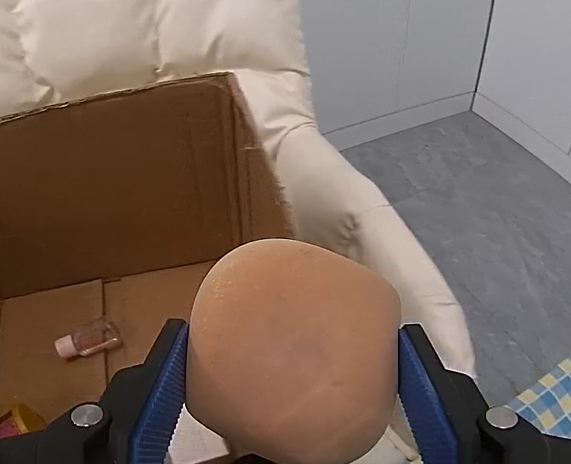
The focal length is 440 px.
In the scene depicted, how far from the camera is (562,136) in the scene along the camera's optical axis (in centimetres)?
114.7

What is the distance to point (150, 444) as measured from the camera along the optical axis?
0.080 m

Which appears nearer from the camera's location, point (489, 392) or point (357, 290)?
point (357, 290)

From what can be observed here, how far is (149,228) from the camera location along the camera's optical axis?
405 millimetres

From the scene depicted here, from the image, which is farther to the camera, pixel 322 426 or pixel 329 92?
pixel 329 92

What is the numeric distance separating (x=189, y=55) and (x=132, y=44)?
2.82 inches

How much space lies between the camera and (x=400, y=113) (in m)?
1.326

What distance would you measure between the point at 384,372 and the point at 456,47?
1.390 m

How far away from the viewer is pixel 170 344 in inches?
4.15

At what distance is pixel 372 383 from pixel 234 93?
0.777 feet

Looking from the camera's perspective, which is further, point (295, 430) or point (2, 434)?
point (2, 434)

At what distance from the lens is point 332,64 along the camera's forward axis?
1087 mm

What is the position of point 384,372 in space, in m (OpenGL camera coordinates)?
(0.026, -0.037, -0.110)

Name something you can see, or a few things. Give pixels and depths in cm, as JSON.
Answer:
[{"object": "tan sponge", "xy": [295, 354], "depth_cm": 10.8}, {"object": "small bottle", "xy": [92, 339], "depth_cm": 37.6}]

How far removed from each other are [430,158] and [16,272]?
116.7cm

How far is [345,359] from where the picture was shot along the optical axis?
0.108 m

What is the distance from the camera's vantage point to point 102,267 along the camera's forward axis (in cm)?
42.5

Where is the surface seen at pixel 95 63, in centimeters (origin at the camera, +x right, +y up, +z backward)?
(-22.3, 19.6, -45.4)
